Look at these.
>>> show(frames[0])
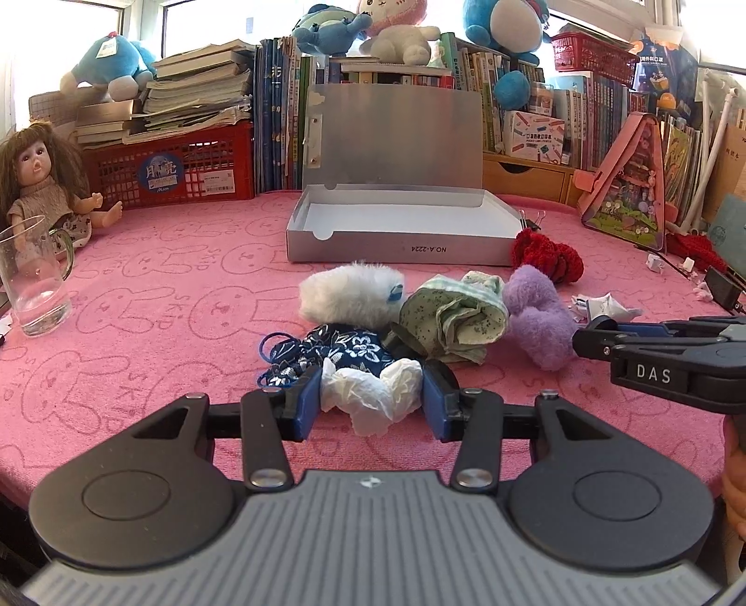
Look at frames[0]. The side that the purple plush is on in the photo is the right.
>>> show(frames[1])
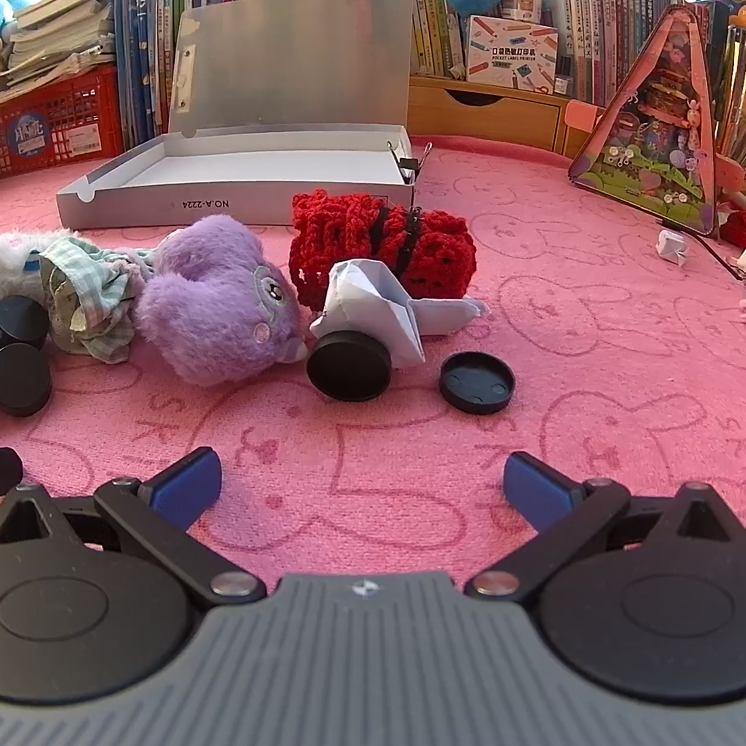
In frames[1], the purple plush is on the left.
